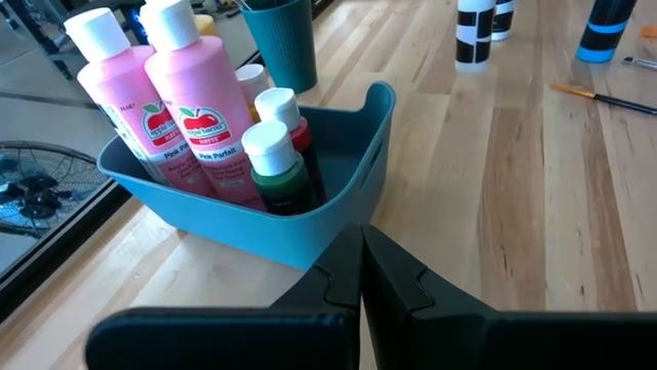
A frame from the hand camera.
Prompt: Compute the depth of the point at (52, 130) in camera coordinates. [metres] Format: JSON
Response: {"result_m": 2.423}

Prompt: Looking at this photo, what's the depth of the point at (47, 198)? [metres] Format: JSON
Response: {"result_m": 1.259}

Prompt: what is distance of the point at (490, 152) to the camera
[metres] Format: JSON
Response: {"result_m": 0.290}

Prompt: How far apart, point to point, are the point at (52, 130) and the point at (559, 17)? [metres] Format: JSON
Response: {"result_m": 3.085}

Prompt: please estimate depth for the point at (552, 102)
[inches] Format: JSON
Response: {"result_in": 12.7}

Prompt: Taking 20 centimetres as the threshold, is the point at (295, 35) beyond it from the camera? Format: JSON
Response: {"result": true}

